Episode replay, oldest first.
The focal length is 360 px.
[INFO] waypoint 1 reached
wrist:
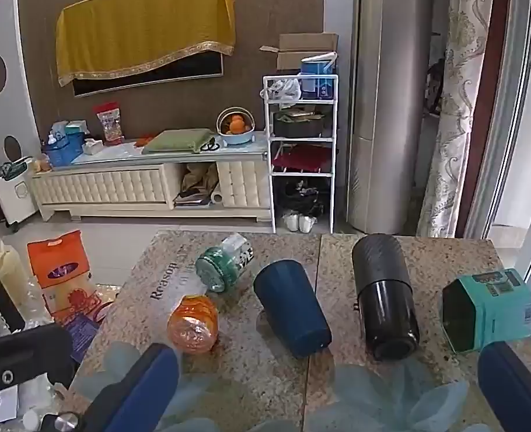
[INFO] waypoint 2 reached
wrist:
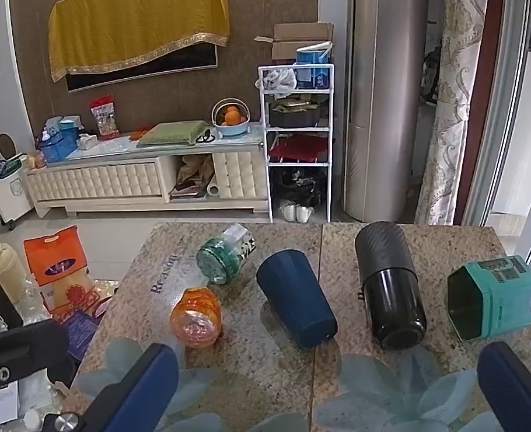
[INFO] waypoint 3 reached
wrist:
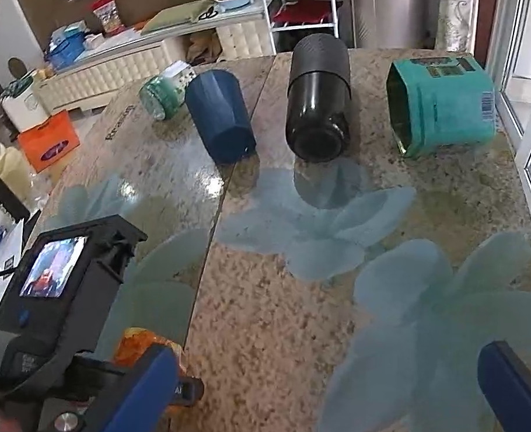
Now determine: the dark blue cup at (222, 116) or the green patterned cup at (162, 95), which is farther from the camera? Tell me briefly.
Probably the green patterned cup.
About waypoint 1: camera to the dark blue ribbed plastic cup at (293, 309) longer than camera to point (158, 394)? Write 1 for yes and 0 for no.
1
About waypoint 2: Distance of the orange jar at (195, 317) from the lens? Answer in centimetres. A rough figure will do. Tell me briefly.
41 centimetres, roughly.
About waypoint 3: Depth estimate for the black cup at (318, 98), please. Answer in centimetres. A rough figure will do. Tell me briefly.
35 centimetres or so.
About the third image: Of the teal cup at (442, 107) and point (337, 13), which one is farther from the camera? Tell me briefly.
I'd go with point (337, 13).
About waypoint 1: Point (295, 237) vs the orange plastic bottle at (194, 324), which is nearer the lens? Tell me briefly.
The orange plastic bottle at (194, 324) is closest.
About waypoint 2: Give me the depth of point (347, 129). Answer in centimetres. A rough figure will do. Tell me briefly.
The camera is 162 centimetres from point (347, 129).
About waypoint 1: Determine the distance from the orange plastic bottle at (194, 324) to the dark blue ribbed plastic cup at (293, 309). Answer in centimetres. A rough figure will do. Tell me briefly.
12 centimetres or so.
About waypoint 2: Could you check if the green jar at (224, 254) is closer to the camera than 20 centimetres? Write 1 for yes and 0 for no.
0
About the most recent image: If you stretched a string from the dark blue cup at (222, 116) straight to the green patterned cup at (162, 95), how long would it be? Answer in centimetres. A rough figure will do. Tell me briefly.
The distance is about 15 centimetres.
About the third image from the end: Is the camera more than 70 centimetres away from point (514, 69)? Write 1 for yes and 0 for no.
1
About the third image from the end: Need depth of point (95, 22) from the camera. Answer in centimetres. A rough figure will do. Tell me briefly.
Point (95, 22) sits about 172 centimetres away.
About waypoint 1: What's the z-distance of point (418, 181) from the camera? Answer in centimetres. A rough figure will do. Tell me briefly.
Looks like 172 centimetres.
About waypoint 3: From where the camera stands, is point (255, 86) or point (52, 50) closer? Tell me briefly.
Pretty sure it's point (255, 86).
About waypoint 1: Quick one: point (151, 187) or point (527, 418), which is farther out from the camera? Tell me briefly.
Point (151, 187) lies farther out.
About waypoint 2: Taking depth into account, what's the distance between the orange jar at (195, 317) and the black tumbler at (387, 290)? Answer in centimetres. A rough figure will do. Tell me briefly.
My estimate is 23 centimetres.
